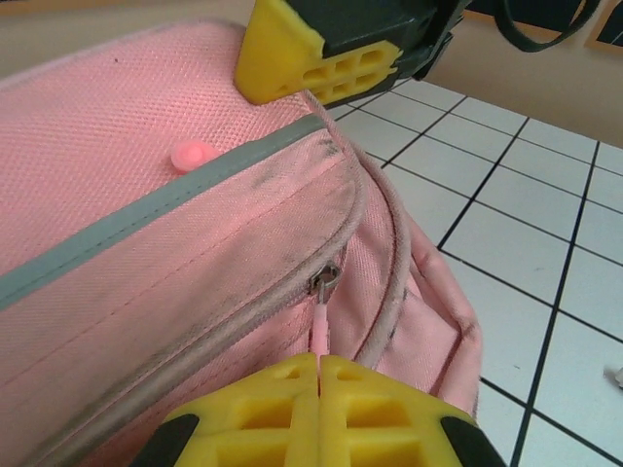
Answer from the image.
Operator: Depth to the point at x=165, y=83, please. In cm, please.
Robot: about 15.3 cm
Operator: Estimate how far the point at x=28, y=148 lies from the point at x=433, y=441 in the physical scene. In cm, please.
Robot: about 15.5 cm
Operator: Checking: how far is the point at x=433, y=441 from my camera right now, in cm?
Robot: about 5.8 cm
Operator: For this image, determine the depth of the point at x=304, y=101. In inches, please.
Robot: about 6.1 in
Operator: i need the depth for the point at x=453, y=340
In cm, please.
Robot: about 14.5 cm
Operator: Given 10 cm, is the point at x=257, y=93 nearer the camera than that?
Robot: no
